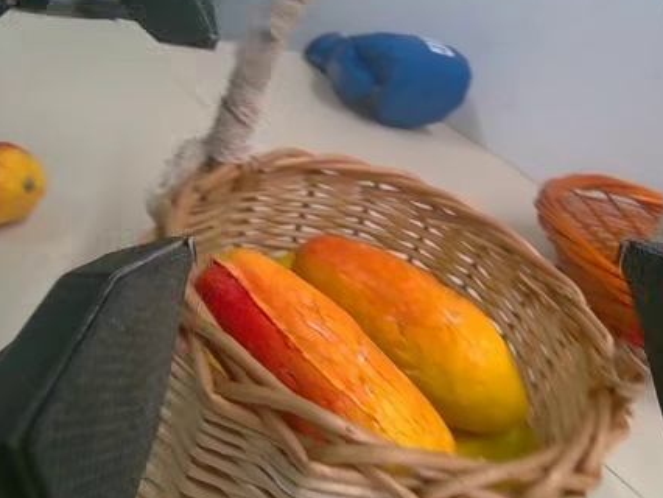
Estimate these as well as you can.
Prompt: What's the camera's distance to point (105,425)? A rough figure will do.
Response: The camera is 7 centimetres from point (105,425).

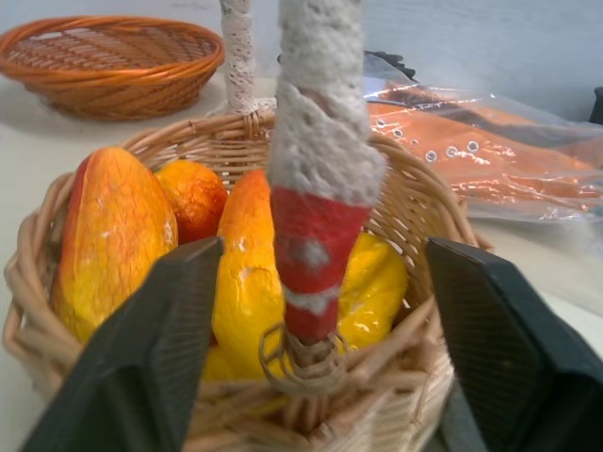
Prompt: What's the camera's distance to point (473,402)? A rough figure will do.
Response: The camera is 7 centimetres from point (473,402).

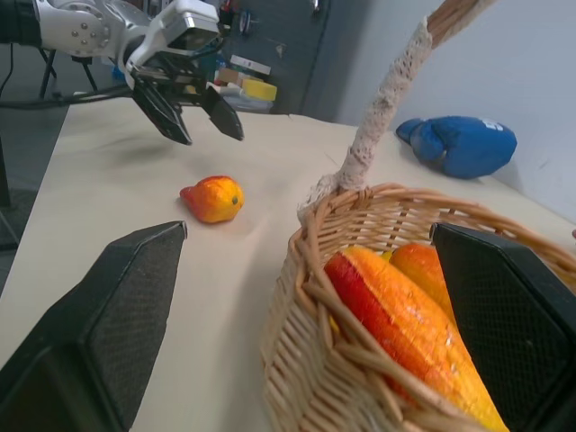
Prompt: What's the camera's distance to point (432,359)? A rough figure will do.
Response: The camera is 14 centimetres from point (432,359).

